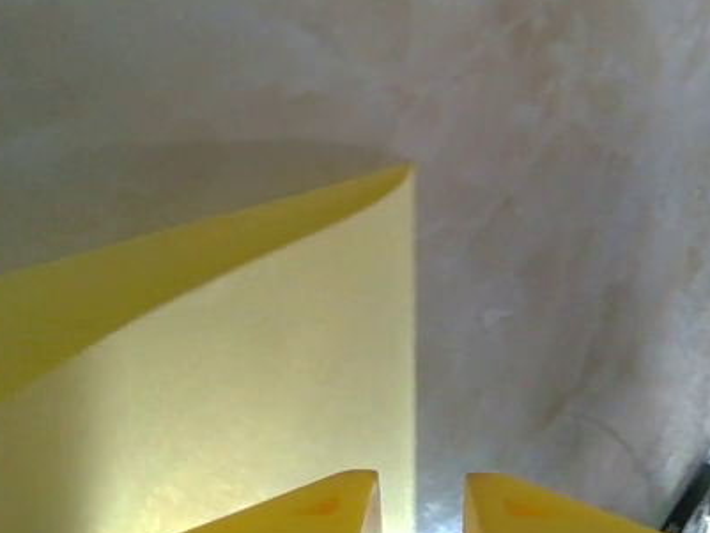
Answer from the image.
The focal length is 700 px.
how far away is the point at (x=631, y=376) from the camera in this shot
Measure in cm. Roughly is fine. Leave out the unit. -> 27
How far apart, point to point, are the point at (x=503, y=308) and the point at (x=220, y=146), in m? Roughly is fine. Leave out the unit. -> 0.10
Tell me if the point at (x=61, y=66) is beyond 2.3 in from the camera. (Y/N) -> Y
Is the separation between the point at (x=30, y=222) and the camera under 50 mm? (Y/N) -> N
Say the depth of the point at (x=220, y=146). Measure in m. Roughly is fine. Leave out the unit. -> 0.10
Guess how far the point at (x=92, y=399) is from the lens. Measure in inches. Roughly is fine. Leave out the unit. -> 4
